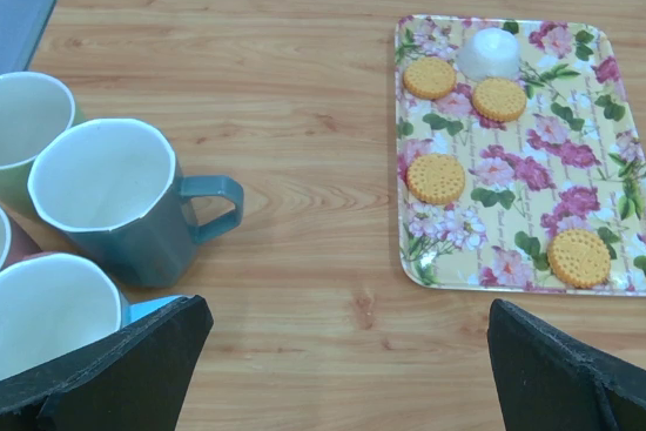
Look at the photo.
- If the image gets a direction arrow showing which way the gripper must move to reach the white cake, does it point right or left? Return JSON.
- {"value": "right"}
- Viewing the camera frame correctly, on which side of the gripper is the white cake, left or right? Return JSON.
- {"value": "right"}
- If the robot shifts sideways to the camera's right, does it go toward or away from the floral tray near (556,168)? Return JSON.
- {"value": "toward"}
